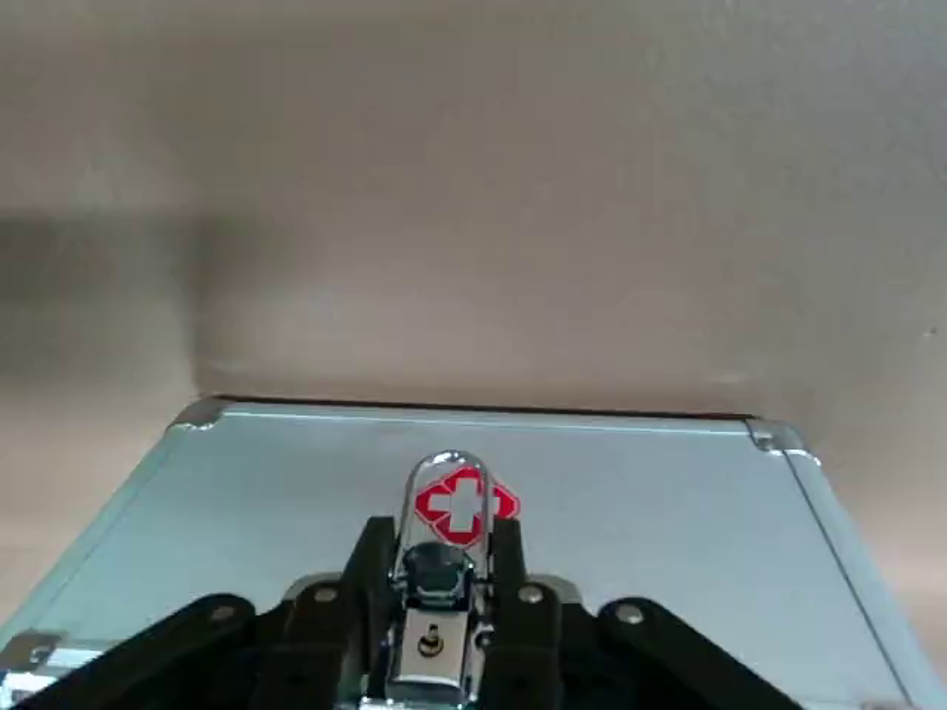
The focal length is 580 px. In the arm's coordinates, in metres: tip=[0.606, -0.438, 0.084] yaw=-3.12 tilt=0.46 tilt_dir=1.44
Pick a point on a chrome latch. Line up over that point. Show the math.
Chrome latch: at (431, 610)
Spot straight below the gripper: (445, 549)
Error right in the image ~ -0.001 m
Error up in the image ~ -0.001 m
Image right, in the arm's axes = (cos(yaw), sin(yaw)) = (cos(-3.12), sin(-3.12)) = (-1.000, -0.022)
Image up, in the arm's axes = (-sin(yaw), cos(yaw)) = (0.022, -1.000)
Move = error right * image right + error up * image up = -0.001 * (-1.000, -0.022) + (-0.001) * (0.022, -1.000) = (0.001, 0.001) m
Target = tip + move = (0.606, -0.438) + (0.001, 0.001) = (0.607, -0.437) m
Length of the move = sqrt(0.001**2 + 0.001**2) = 0.001 m
Lined up before the move (within 0.02 m)? 0.001 < 0.02, so yes
